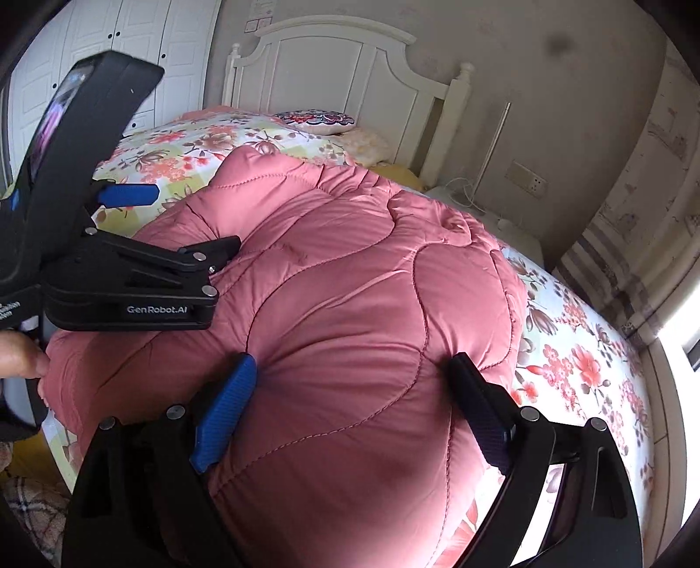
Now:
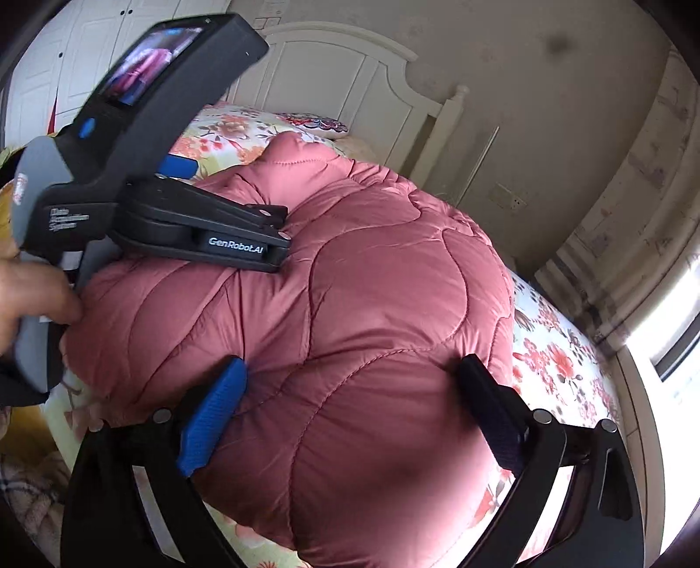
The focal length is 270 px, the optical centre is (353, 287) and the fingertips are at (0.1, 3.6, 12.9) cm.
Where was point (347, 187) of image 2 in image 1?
[310, 201]
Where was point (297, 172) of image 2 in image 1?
[248, 193]
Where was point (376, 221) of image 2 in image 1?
[323, 252]
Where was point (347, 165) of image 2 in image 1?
[314, 173]
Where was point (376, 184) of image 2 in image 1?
[347, 192]
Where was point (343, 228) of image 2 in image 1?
[284, 270]
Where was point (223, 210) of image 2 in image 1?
[144, 270]
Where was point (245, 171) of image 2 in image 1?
[193, 200]
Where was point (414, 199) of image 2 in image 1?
[394, 205]
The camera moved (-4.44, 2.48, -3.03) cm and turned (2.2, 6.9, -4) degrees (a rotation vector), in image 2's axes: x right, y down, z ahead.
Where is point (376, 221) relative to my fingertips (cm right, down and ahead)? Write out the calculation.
In image 1: (323, 252)
Lens distortion: small
Without the rotation = (323, 252) rotated by (-2.2, -6.9, 4) degrees = (292, 259)
Disparity in x = 292 − 376 = -84 px
Pixels from centre = 292 − 353 = -61 px
Depth = (focal length × move right − pixels from centre × move ahead) ÷ disparity = (270 × (-4.44) − (-61) × (-3.03)) ÷ (-84) = (-1198.8 − 184.83) ÷ (-84) = -1383.63 ÷ (-84) = 16.5 cm
Right of the camera = (x − centre x) × depth ÷ focal length = (376 − 353) × 16.5 ÷ 270 = 1.4 cm
Down from the camera = (y − centre y) × depth ÷ focal length = (221 − 287) × 16.5 ÷ 270 = -4.0 cm
Offset = (right, down, depth) − fingertips = (1.4, -4.0, 16.5) − (0.1, 3.6, 12.9) = (1.3, -7.6, 3.6) cm
Between the fingers? no
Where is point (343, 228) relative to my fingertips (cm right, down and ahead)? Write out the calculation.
In image 1: (284, 270)
Lens distortion: small
Without the rotation = (284, 270) rotated by (-2.2, -6.9, 4) degrees = (249, 274)
Disparity in x = 249 − 343 = -94 px
Pixels from centre = 249 − 353 = -104 px
Depth = (focal length × move right − pixels from centre × move ahead) ÷ disparity = (270 × (-4.44) − (-104) × (-3.03)) ÷ (-94) = (-1198.8 − 315.12) ÷ (-94) = -1513.92 ÷ (-94) = 16.1 cm
Right of the camera = (x − centre x) × depth ÷ focal length = (343 − 353) × 16.1 ÷ 270 = -0.6 cm
Down from the camera = (y − centre y) × depth ÷ focal length = (228 − 287) × 16.1 ÷ 270 = -3.5 cm
Offset = (right, down, depth) − fingertips = (-0.6, -3.5, 16.1) − (0.1, 3.6, 12.9) = (-0.7, -7.1, 3.2) cm
Between the fingers? no
